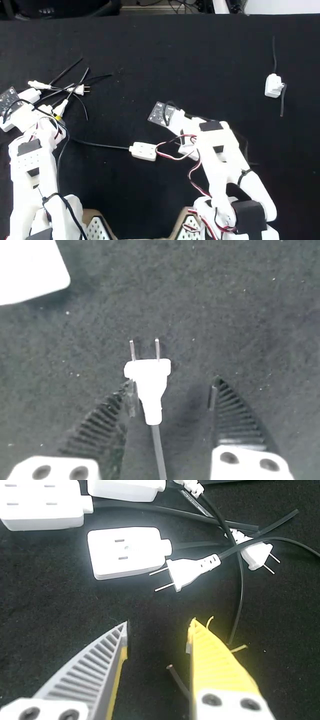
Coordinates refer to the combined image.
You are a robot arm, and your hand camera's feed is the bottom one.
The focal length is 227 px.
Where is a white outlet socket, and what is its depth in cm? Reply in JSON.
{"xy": [125, 551], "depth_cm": 15.0}
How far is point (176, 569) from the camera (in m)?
0.163
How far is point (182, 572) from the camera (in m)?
0.163
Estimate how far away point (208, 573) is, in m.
0.183
